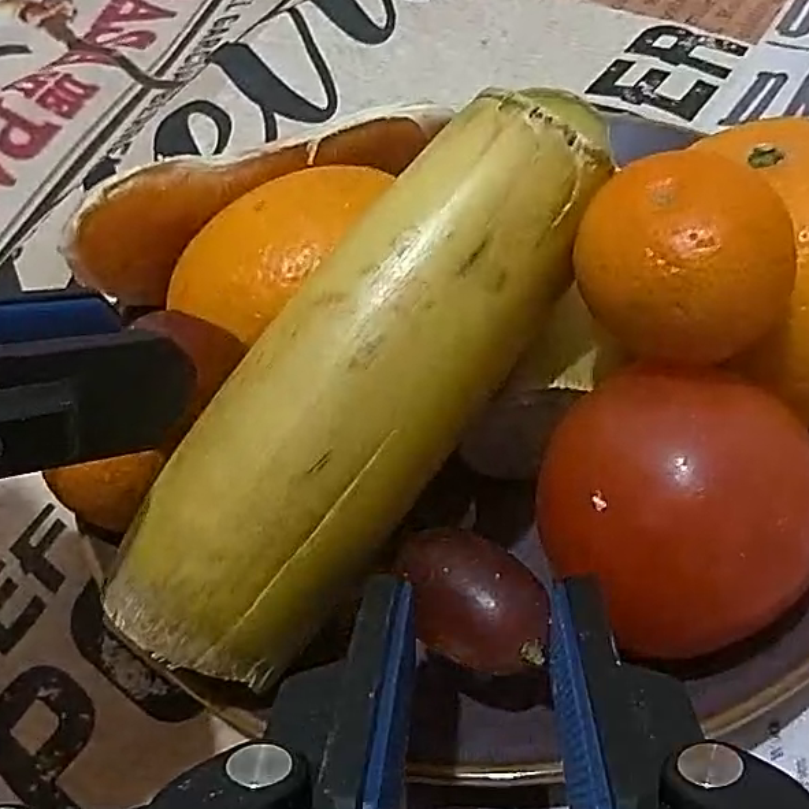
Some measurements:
**With col = 1 - int(2 * x / width), which index would the mandarin @ <683, 255> get, column 0 or column 1?**
column 0

**Is it true that the tomato @ <676, 515> is anywhere but the left half of the image?**
yes

